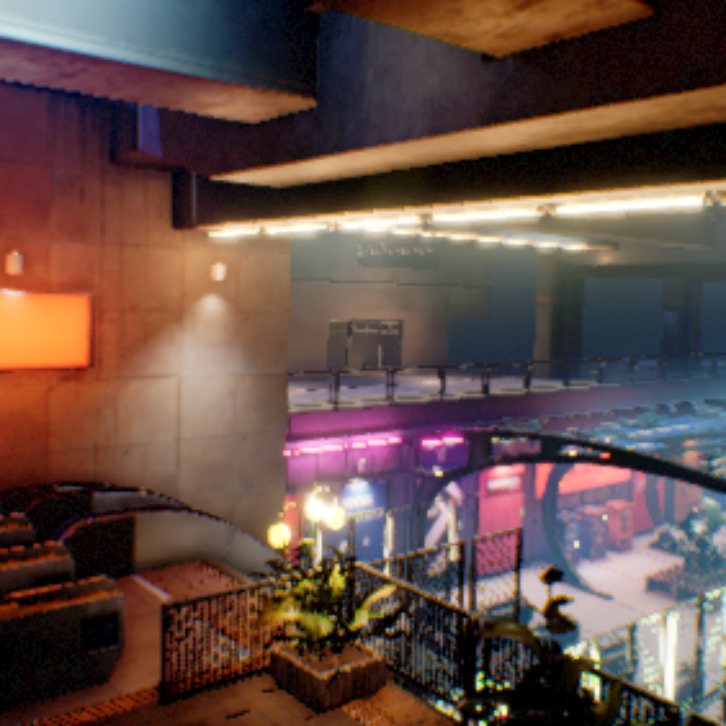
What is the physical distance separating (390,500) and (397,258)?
29.3 metres

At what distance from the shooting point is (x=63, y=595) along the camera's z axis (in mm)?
10188

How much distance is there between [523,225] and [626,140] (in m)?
22.5

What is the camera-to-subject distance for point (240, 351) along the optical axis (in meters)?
20.2

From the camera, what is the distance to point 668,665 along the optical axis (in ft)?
56.3

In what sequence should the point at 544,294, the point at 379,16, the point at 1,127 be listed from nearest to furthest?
1. the point at 379,16
2. the point at 1,127
3. the point at 544,294

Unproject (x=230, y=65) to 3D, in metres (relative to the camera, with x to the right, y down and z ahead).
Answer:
(-1.79, -4.02, 10.90)

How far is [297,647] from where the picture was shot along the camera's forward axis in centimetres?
1057

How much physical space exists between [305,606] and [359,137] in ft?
20.1

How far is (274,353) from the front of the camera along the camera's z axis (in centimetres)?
2082

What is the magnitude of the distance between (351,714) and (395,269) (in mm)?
47301

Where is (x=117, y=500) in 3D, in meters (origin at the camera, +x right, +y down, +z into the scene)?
(-4.73, 2.61, 15.99)

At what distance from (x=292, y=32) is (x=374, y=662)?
27.9 ft

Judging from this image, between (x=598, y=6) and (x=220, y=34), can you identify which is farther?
(x=220, y=34)

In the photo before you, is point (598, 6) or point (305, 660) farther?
point (305, 660)

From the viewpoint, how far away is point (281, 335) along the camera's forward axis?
20927 mm

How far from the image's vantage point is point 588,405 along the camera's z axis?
36.3m

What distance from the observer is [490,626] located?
747 cm

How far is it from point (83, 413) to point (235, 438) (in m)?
3.88

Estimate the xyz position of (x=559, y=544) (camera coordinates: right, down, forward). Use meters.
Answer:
(7.74, 7.07, 32.79)

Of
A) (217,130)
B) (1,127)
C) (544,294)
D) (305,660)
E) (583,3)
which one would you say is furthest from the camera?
(544,294)

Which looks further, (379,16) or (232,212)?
(232,212)

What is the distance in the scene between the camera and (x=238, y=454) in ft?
67.0
